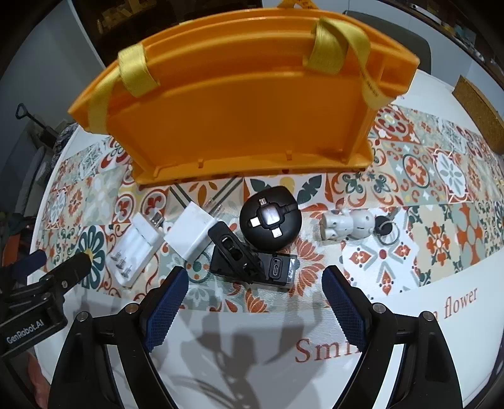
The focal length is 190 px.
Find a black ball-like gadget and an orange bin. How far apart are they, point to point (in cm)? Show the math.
Black ball-like gadget: at (270, 216), depth ≈ 16.0 cm
Orange bin: at (237, 103), depth ≈ 12.5 cm
Gap across the image ≈ 8.8 cm
Depth gap = 16.0 - 12.5 = 3.5 cm
Straight-line distance = sqrt(gap across the image^2 + depth gap^2) = sqrt(8.8^2 + 3.5^2) = 9.5 cm
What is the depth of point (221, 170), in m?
0.195
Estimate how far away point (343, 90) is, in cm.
10.6
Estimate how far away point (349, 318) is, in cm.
7.4
